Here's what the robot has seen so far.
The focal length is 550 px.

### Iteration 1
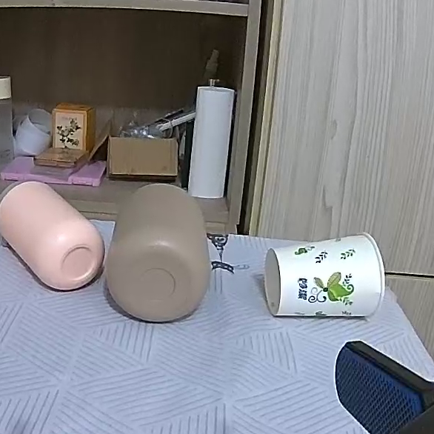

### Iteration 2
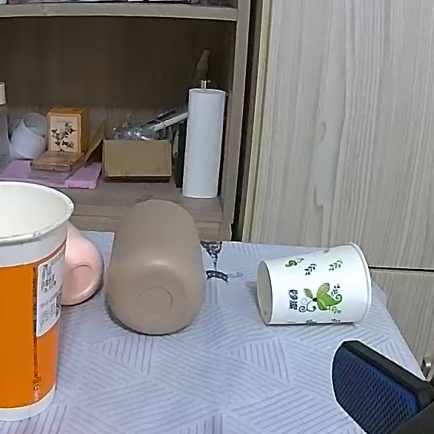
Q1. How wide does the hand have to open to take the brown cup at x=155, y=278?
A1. About 0.070 m.

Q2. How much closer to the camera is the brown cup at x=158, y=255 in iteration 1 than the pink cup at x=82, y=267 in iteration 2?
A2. 0.061 m.

